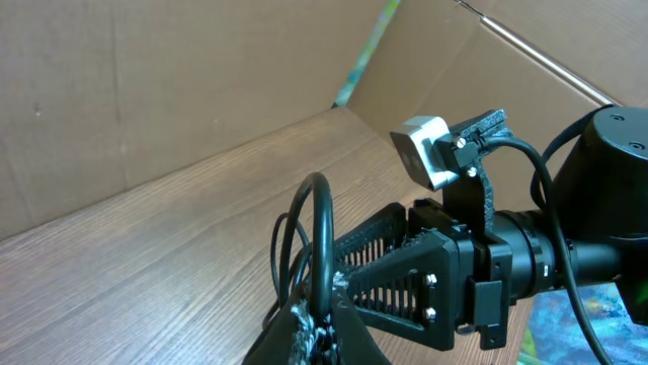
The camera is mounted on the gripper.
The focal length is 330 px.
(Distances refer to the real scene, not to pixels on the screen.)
what is distance between the spot at (462, 269) and the spot at (620, 184)
Tell me briefly.
Answer:
3.7 in
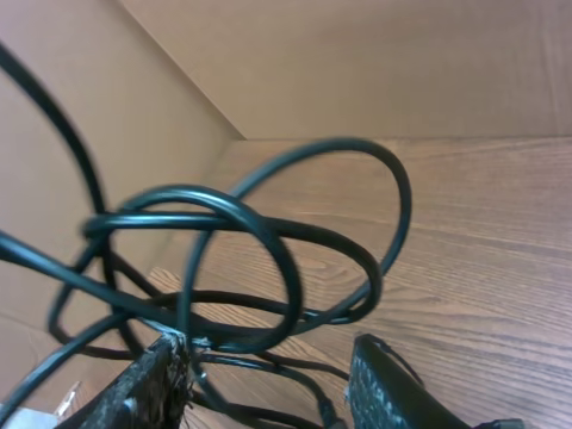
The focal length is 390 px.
what is distance between the spot at (58, 232) and the spot at (445, 253)
Tell me briefly.
Answer:
28.8 in
